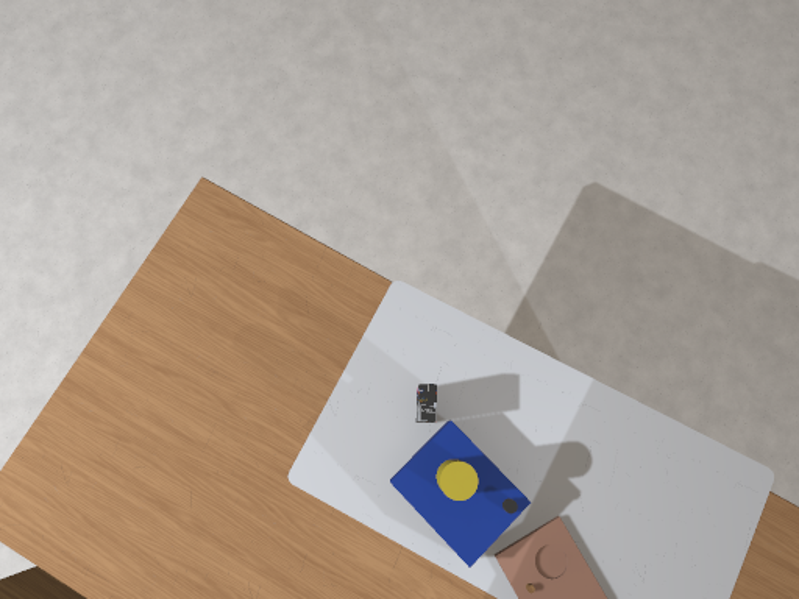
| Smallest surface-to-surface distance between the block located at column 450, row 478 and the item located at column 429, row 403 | 13 millimetres |
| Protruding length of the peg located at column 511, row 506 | 14 millimetres |
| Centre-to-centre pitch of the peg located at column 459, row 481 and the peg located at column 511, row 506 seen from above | 77 millimetres |
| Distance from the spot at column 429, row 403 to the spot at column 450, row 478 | 96 millimetres |
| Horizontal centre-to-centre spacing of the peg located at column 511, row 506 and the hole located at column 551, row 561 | 97 millimetres |
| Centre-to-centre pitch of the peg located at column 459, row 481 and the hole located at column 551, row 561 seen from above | 170 millimetres |
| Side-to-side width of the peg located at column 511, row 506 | 17 millimetres |
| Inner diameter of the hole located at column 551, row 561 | 43 millimetres |
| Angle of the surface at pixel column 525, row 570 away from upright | 90 degrees |
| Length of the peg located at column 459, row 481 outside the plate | 67 millimetres |
